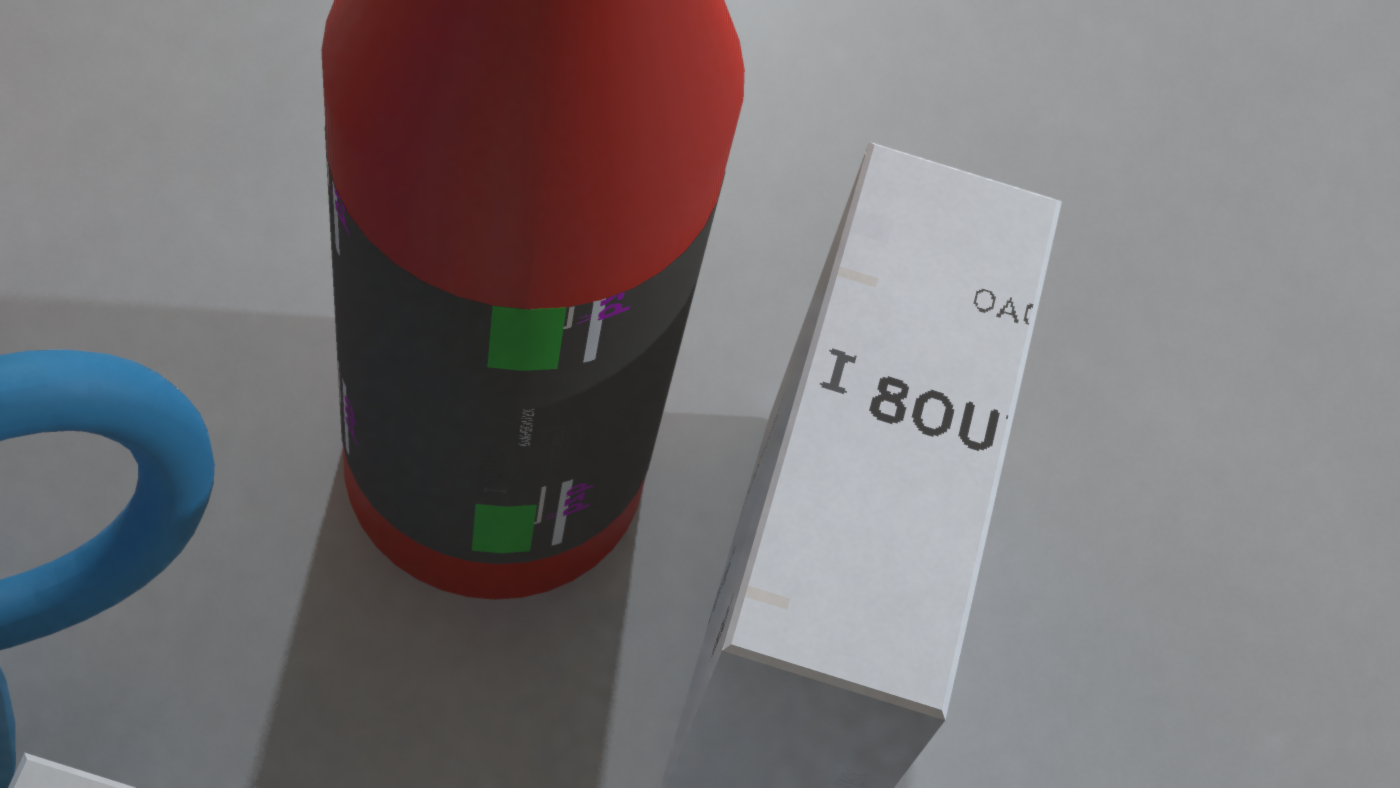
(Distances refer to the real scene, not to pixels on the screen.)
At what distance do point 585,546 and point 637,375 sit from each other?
0.054 metres

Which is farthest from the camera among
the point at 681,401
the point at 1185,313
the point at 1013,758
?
the point at 1185,313

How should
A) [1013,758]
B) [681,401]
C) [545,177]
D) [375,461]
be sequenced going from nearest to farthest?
[545,177], [375,461], [1013,758], [681,401]

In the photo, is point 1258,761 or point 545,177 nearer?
point 545,177

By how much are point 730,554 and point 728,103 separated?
0.343ft

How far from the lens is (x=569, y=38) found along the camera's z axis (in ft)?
0.680

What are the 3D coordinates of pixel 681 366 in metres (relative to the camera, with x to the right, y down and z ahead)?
(-0.003, -0.005, 0.344)

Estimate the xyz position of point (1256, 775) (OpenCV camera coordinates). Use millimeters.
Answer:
(91, 62, 323)

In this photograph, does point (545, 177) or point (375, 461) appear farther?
point (375, 461)

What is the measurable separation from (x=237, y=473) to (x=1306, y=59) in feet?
0.733

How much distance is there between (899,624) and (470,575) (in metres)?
0.096

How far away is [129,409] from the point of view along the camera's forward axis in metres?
0.240

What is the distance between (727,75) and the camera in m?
0.230

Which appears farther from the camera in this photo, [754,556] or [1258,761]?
[1258,761]

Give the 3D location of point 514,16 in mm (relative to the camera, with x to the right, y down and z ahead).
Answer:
(-19, -39, 205)

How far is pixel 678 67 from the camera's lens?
21.8 centimetres

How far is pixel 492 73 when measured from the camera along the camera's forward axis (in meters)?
0.210

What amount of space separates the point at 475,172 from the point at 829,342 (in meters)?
0.056

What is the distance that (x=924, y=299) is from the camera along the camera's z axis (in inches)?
10.15

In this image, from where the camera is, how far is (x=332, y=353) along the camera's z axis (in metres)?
0.336

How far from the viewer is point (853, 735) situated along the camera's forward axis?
244 millimetres

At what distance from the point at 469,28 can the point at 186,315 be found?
0.145 m

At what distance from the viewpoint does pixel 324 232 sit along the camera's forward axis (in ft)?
1.139
